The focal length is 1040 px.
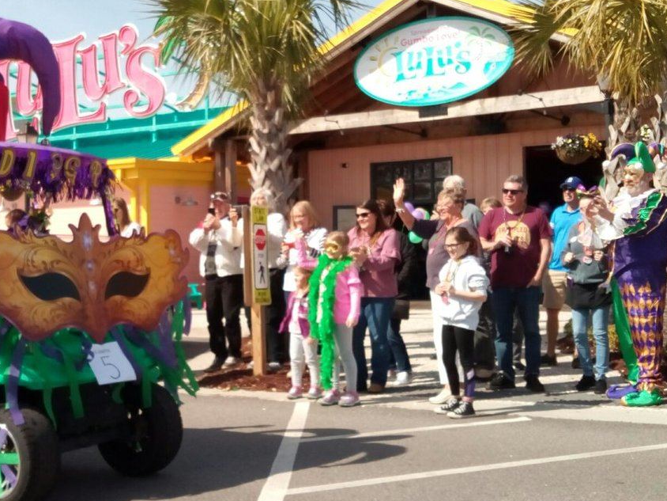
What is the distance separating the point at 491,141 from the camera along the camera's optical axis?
17699 millimetres

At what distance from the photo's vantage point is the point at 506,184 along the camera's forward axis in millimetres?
9860

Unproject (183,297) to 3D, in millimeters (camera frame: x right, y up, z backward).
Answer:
(-945, -293, -6517)

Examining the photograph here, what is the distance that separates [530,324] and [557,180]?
11121 millimetres

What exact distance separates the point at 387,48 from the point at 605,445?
995 centimetres

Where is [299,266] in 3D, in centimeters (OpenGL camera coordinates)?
(-32, -15, -963)

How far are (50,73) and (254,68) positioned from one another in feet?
13.8

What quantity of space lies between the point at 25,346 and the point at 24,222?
1.46 metres

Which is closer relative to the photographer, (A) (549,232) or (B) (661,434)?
(B) (661,434)

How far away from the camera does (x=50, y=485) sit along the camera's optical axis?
558 centimetres

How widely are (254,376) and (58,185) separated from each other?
4.83 meters

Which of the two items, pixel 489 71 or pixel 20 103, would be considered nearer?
pixel 489 71

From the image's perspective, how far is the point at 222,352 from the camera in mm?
11519

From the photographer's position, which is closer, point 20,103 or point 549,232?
point 549,232

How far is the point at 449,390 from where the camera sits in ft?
28.9

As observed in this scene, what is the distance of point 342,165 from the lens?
1907 centimetres

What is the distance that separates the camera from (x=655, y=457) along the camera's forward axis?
695cm

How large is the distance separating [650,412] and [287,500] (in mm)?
3969

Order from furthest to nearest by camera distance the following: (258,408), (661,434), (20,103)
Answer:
1. (20,103)
2. (258,408)
3. (661,434)

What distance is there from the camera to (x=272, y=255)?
11053 millimetres

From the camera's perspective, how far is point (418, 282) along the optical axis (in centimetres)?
1275

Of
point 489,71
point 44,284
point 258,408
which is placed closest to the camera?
point 44,284

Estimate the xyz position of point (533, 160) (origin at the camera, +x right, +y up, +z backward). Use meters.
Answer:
(3.59, 1.63, -19.09)
